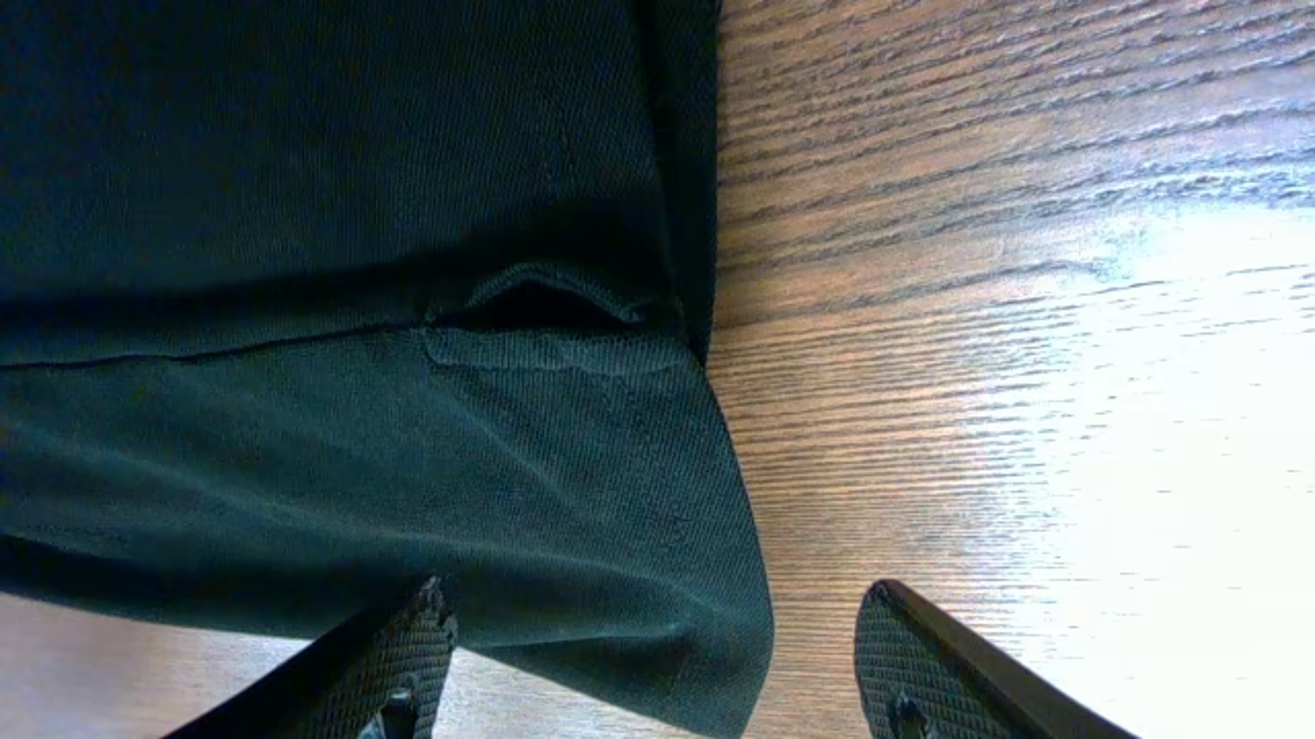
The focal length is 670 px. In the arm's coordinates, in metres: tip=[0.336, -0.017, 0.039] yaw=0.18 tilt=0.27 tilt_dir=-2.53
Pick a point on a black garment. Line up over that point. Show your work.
Black garment: pixel (358, 202)
Going straight down, the gripper lands at: (705, 437)
Error right in the picture ≈ -0.070 m
Error up in the picture ≈ 0.040 m
Picture right, in the arm's axes = (cos(yaw), sin(yaw)) = (cos(0.18), sin(0.18)) = (0.984, 0.179)
Picture up, in the arm's axes = (-sin(yaw), cos(yaw)) = (-0.179, 0.984)
Move = error right × picture right + error up × picture up = -0.070 × (0.984, 0.179) + 0.040 × (-0.179, 0.984) = (-0.076, 0.027) m
New position = tip + move = (0.336, -0.017) + (-0.076, 0.027) = (0.260, 0.010) m
Distance to move = √((-0.076)² + 0.027²) = 0.081 m
Already lined up (within 0.02 m)? 0.081 ≥ 0.02, so no
